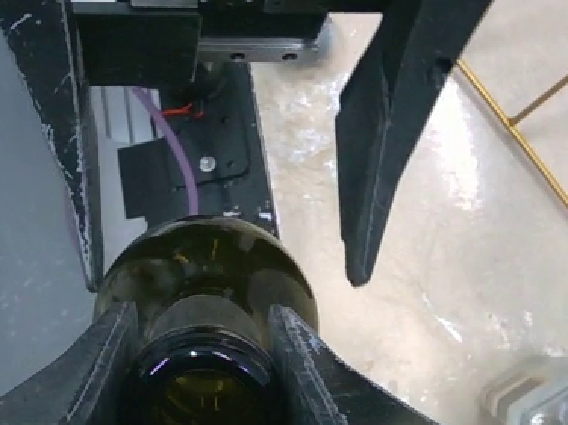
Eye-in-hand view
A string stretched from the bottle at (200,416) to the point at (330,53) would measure 51 cm.
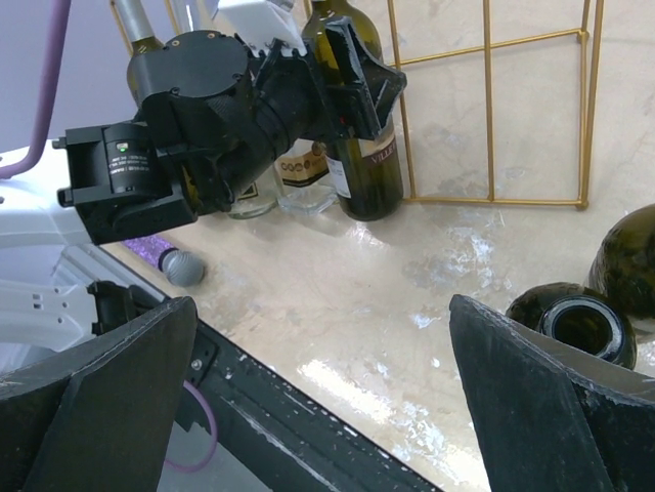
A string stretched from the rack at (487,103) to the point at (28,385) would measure 53 cm.
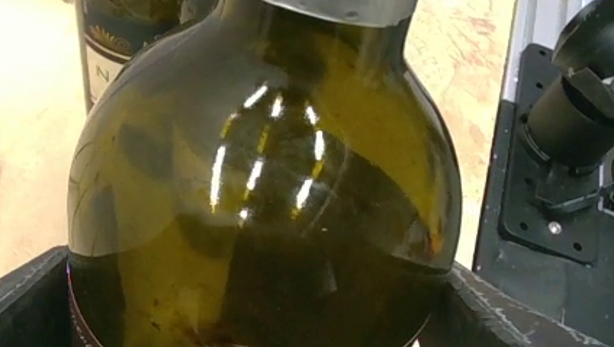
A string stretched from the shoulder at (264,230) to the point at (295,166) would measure 1 cm.
